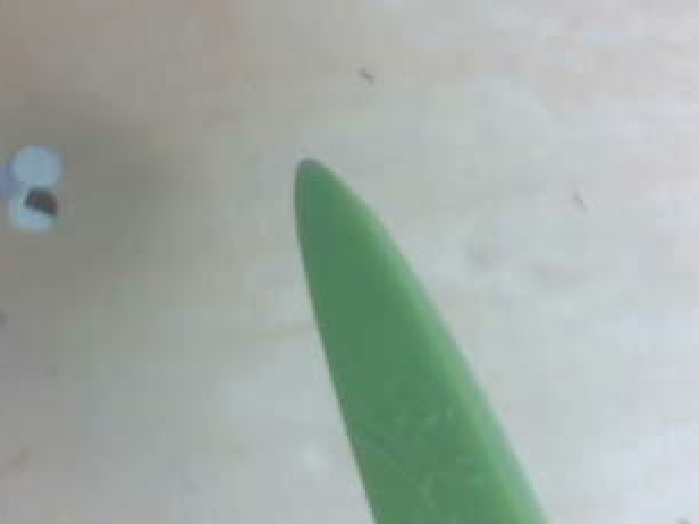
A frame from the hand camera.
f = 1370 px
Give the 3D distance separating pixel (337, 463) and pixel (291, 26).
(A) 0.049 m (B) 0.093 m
B
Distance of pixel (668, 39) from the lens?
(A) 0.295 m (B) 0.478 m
A
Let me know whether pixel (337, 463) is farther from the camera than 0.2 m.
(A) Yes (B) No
A
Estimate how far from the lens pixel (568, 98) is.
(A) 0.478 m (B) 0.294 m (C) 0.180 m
B
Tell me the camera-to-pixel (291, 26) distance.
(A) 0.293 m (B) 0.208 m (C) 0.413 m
A
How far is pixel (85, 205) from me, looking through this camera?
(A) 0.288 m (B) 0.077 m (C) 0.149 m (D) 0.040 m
A
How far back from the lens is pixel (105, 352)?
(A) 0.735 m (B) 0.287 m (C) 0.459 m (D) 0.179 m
B
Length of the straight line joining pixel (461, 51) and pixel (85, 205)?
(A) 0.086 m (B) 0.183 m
A
